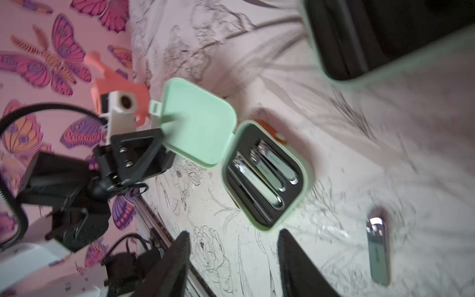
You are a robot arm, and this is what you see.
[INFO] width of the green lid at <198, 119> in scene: 12.6 centimeters.
